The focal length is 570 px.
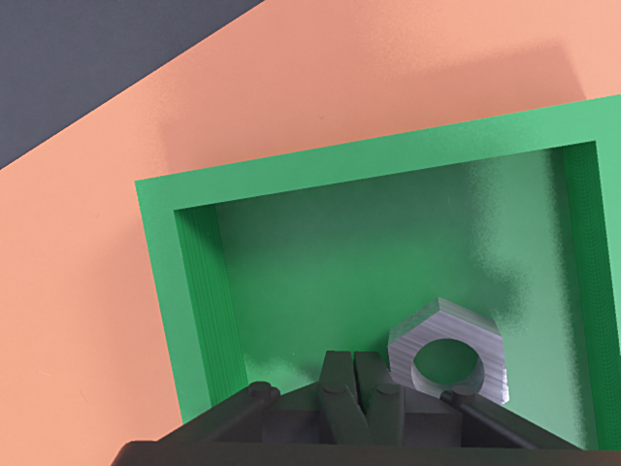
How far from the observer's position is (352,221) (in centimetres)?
14.4

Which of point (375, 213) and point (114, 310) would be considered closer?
point (375, 213)

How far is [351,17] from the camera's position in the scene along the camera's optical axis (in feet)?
0.46

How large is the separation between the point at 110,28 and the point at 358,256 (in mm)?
90

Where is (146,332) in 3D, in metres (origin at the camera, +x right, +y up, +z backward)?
(-0.047, -0.028, -0.162)

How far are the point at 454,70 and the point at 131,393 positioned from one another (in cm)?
12.5

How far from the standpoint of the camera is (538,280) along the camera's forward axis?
13.8 centimetres

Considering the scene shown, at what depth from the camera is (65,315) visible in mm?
166

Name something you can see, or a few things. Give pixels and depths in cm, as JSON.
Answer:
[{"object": "tray", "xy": [402, 256], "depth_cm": 14.3}, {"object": "nut", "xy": [449, 325], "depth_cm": 13.0}]

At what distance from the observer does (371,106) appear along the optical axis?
0.14 metres

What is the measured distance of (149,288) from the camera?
0.526 feet

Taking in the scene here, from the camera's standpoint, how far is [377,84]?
0.14 m

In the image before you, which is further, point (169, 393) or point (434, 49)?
point (169, 393)

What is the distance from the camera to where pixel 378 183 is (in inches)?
5.59

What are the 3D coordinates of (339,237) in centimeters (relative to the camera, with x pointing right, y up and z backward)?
(0.7, -0.1, -14.6)

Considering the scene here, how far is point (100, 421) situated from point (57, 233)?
5.7 cm
